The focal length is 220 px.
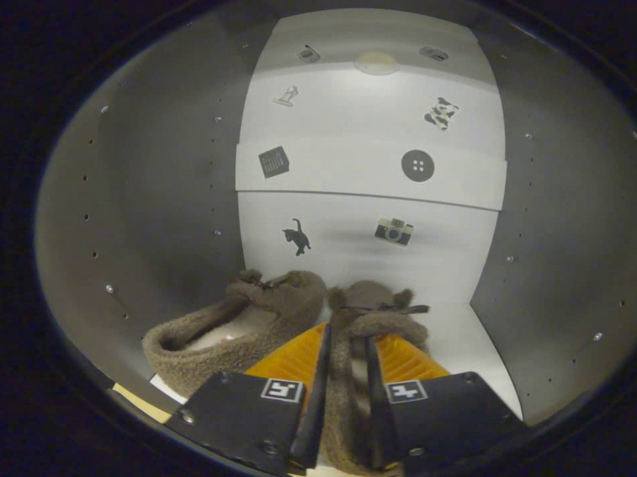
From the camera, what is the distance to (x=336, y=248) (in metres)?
0.28

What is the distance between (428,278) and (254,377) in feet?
0.84

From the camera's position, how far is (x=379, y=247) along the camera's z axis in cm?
26.1

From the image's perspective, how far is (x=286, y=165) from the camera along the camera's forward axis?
25.6 centimetres

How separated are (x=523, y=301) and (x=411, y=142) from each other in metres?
0.23

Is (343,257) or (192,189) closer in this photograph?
(192,189)

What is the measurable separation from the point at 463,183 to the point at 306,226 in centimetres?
20.5

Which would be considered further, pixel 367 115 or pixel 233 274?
pixel 233 274

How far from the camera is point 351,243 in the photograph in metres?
0.27

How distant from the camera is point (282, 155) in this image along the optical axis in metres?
0.25

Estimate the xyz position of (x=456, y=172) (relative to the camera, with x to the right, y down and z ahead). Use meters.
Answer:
(0.159, -0.092, 0.207)

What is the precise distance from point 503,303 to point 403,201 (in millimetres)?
184

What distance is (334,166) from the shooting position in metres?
0.24

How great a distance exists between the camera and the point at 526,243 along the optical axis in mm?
143

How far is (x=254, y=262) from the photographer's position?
1.027 ft

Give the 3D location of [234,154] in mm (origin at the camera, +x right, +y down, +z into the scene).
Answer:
(-117, -131, 261)

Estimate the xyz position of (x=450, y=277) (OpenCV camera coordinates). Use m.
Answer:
(0.176, 0.059, 0.249)

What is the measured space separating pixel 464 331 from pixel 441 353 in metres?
0.05

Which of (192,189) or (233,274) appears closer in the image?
(192,189)

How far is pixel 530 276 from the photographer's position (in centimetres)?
13.0

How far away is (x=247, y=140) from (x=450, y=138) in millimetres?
257
